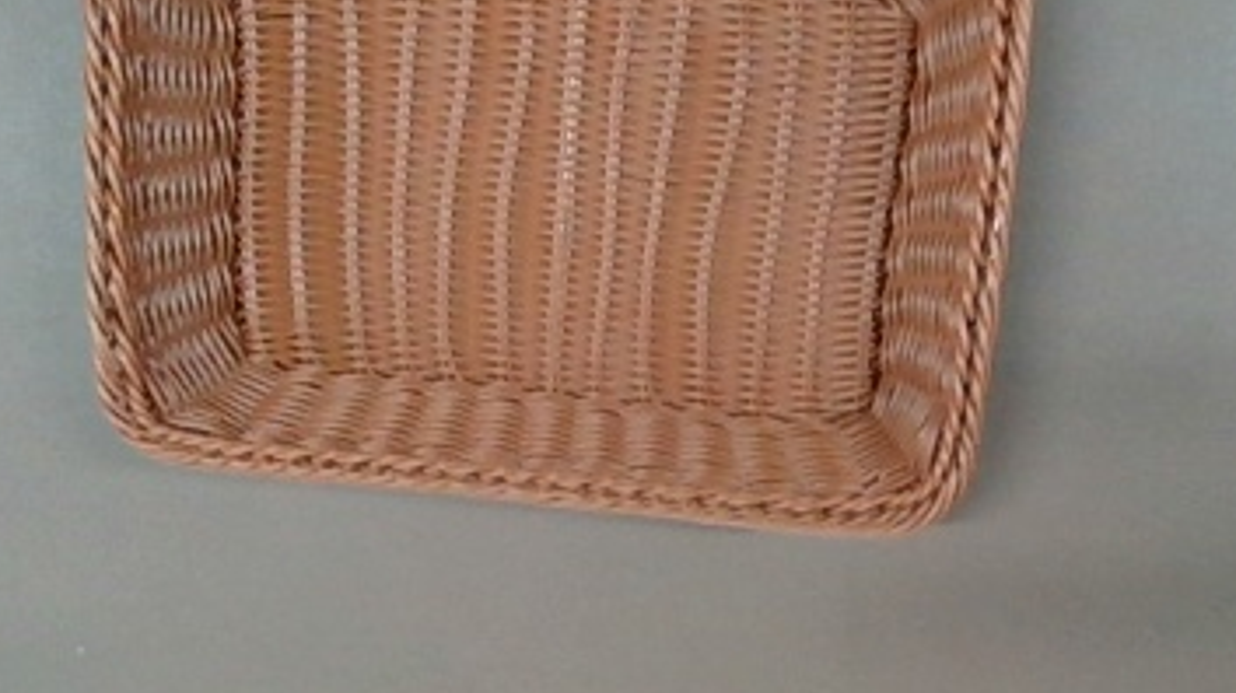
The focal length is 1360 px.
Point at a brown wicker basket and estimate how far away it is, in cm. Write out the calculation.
Pixel: (554, 162)
Endpoints: (88, 112), (1007, 212)
Size in the image = sqrt((1007 - 88)^2 + (212 - 112)^2) = 924 px
Physical size ≈ 34.5 cm
Distance from the camera = focal length * physical size / size in the image = 1360 * 34.5 / 924 = 50.8 cm
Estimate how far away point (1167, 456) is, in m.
0.59
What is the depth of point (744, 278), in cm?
57.0
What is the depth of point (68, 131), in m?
0.56
